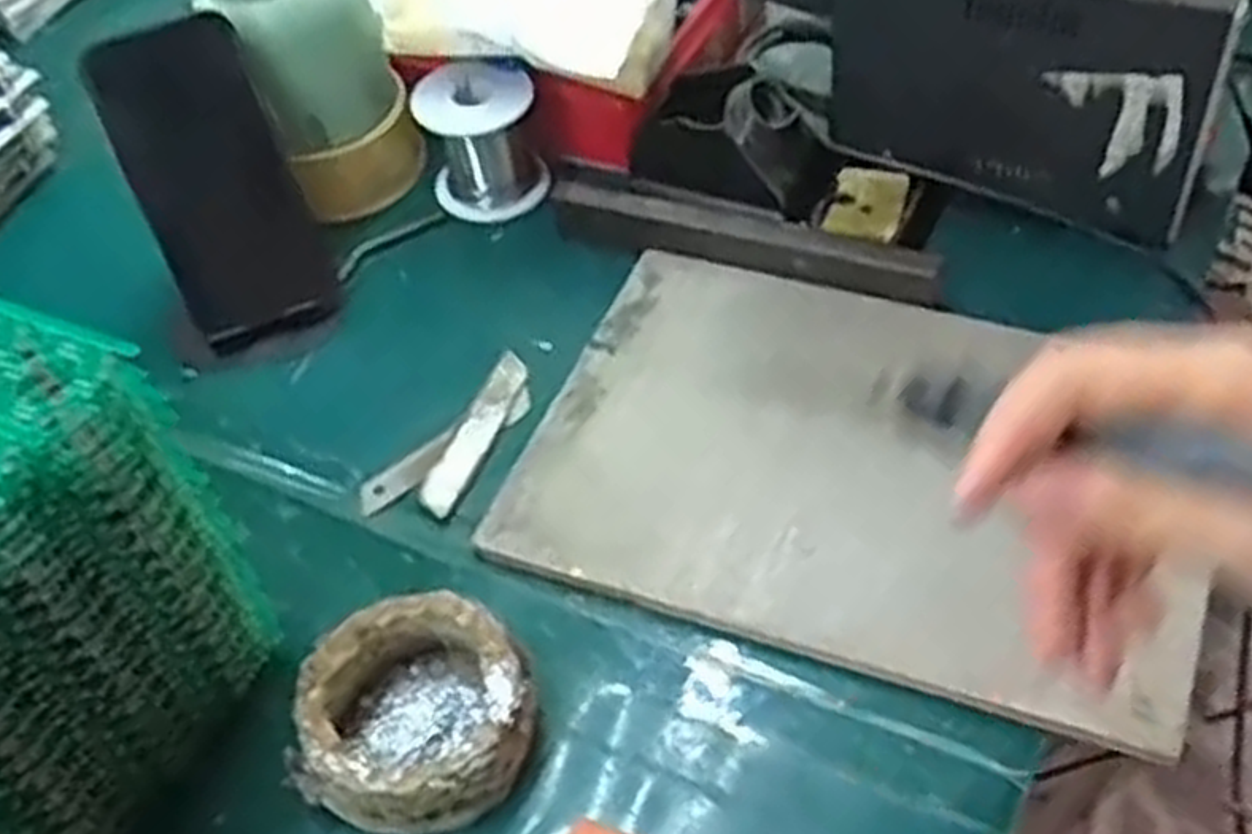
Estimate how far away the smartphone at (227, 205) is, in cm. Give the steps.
Edges: (145, 28), (283, 333)
Real size across the line of sight: about 16.8 cm
Size in the image = sqrt((283 - 145)^2 + (333 - 28)^2) = 335 px
Focal length: about 1220 px
Depth = focal length * real size / size in the image = 1220 * 16.8 / 335 = 61.2 cm
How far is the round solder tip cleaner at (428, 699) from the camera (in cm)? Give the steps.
Edges: (292, 713), (538, 713)
Real size across the line of sight: about 9.5 cm
Size in the image = 538 - 292 = 246 px
Depth = focal length * real size / size in the image = 1220 * 9.5 / 246 = 47.1 cm
